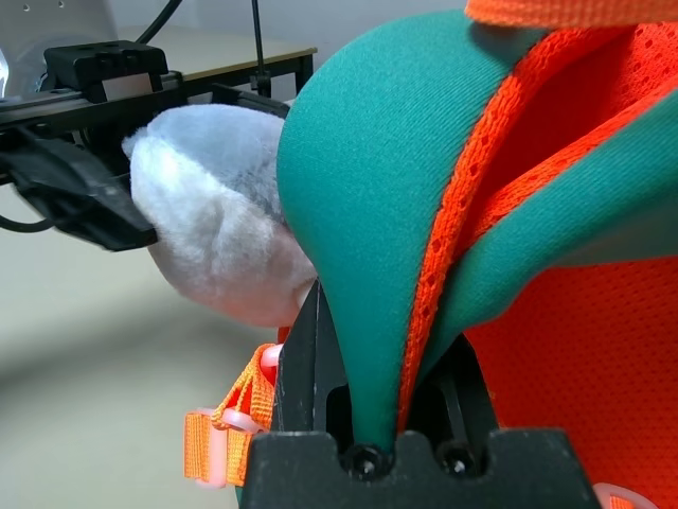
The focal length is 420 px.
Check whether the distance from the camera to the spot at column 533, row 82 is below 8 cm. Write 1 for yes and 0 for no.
1
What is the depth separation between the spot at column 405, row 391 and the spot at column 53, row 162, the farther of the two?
8.6 cm
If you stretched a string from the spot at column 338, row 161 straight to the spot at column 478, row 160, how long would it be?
2.3 cm
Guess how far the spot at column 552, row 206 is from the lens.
6.1 cm
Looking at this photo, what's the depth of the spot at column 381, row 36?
7.7 cm
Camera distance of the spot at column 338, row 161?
7.3 cm
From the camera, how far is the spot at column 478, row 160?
6.2 cm
